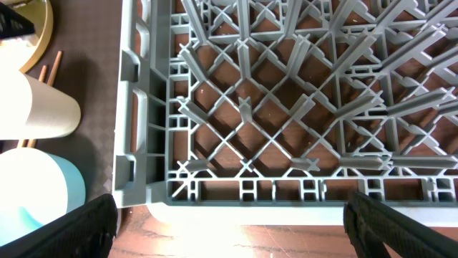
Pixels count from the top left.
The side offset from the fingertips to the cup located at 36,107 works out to 196 mm left.
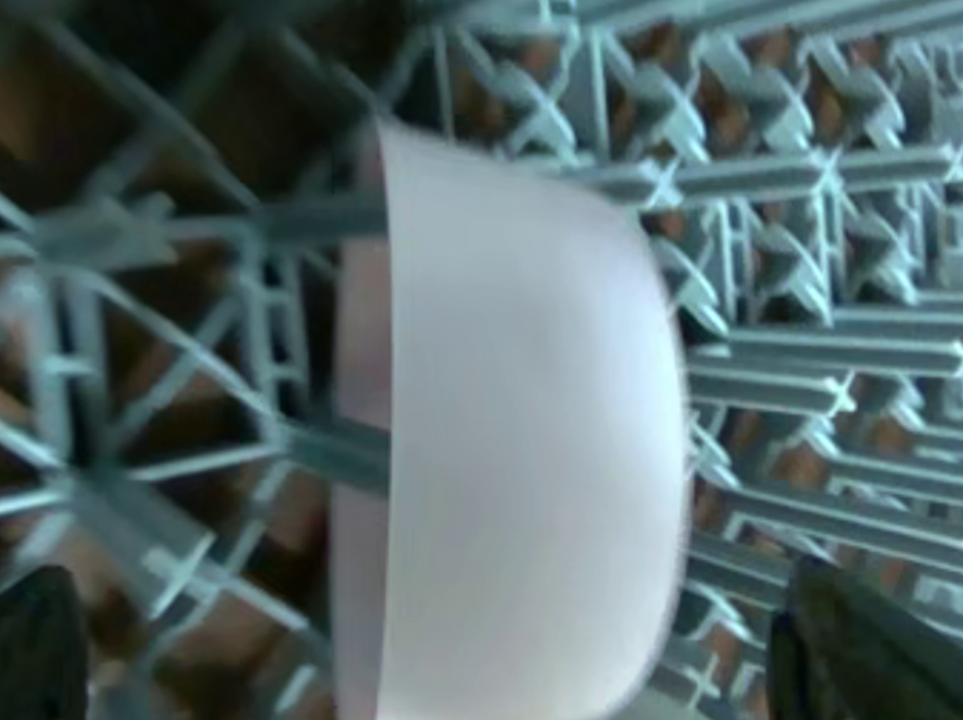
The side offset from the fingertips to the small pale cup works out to 14 mm right.
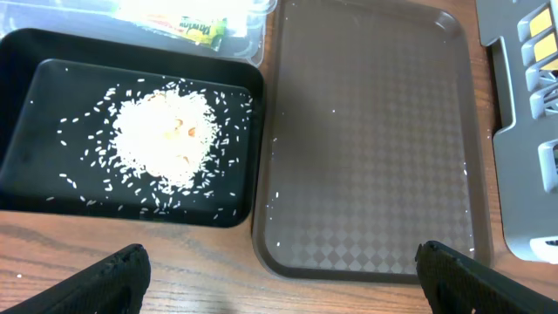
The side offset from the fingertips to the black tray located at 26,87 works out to 283 mm left.
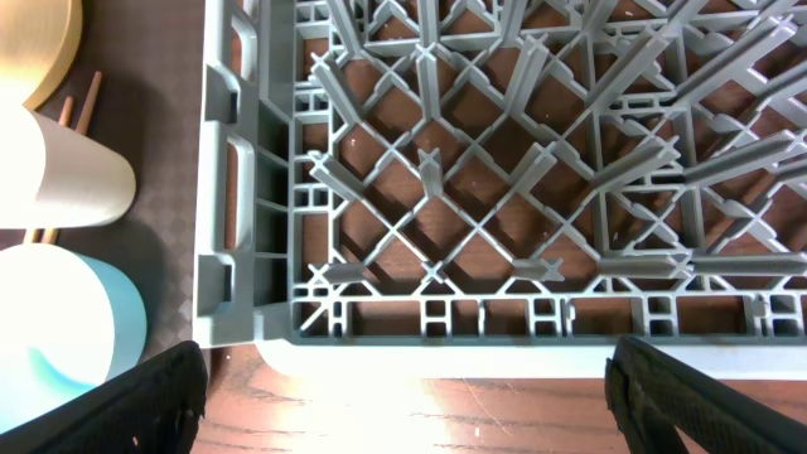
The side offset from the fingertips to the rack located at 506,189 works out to 70 mm right.
